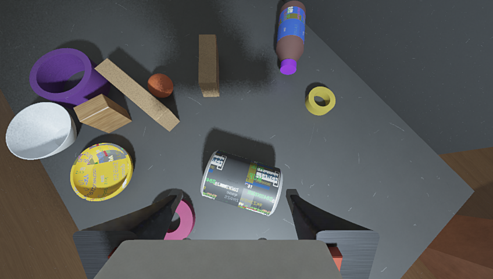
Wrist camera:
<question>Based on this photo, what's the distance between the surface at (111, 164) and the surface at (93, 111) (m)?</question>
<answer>0.094</answer>
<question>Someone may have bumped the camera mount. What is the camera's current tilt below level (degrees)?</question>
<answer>76</answer>
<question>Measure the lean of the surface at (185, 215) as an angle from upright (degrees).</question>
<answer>90</answer>
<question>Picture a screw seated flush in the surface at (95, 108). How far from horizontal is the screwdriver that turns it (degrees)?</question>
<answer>89</answer>
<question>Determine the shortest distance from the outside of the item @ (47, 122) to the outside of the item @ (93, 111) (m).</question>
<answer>0.019</answer>
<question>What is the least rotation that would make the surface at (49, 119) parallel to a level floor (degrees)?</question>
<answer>55</answer>
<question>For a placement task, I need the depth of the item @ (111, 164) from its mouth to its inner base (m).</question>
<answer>0.020</answer>
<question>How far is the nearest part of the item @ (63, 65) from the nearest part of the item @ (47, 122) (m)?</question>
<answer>0.006</answer>
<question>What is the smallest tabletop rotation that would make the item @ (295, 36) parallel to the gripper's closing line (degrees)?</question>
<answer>83</answer>
